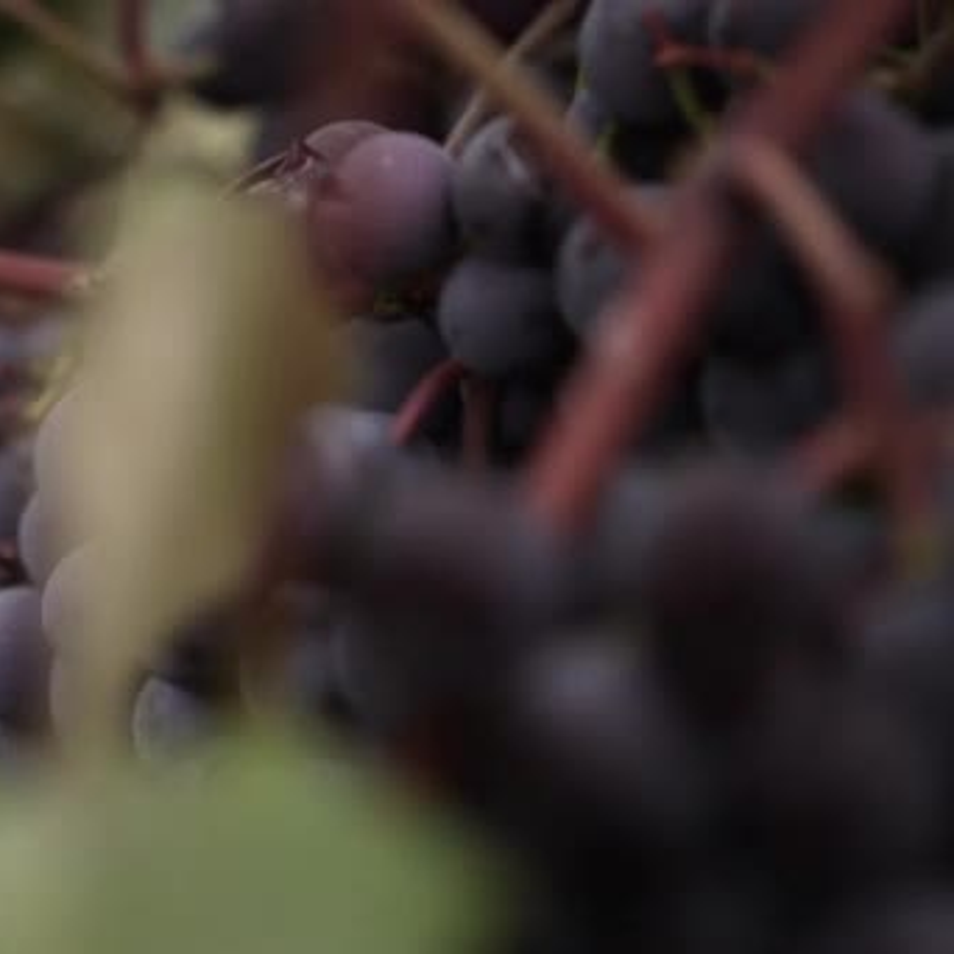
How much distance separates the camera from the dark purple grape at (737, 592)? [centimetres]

21.7 cm.

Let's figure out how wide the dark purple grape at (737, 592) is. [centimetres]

1.6 cm.

